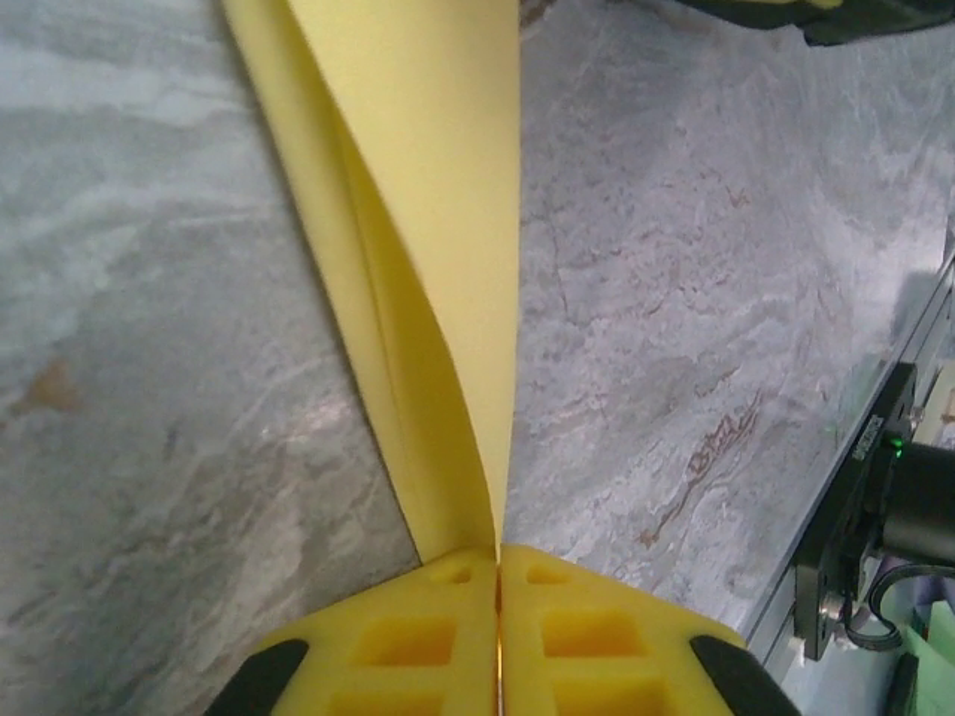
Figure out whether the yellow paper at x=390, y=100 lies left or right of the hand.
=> Left, I think.
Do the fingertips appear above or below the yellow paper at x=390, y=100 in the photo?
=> The fingertips appear below the yellow paper at x=390, y=100 in the photo.
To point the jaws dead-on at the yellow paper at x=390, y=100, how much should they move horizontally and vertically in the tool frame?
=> The gripper should go 1.2 centimeters to the left and 7.0 centimeters up.
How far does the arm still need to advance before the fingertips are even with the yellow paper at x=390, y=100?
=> 0.5 centimeters.
